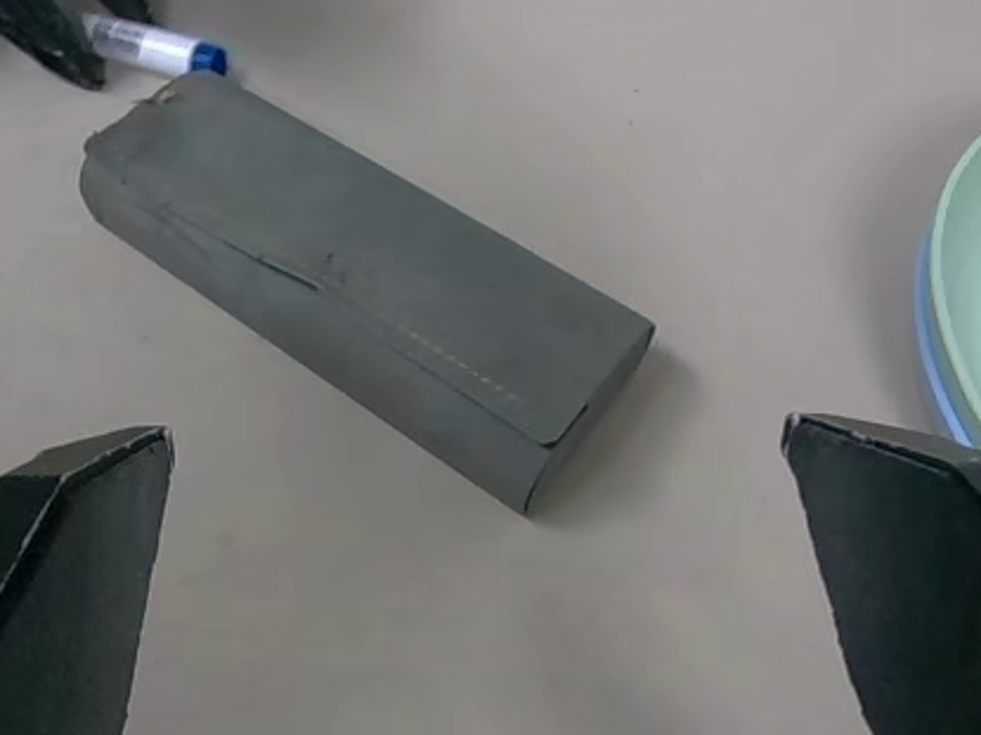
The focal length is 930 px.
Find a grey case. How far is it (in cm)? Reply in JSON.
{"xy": [490, 355], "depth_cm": 22.1}
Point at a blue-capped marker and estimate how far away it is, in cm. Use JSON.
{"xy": [164, 53], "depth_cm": 30.8}
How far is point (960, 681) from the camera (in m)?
0.07
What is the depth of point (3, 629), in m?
0.06
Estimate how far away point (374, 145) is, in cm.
29.3
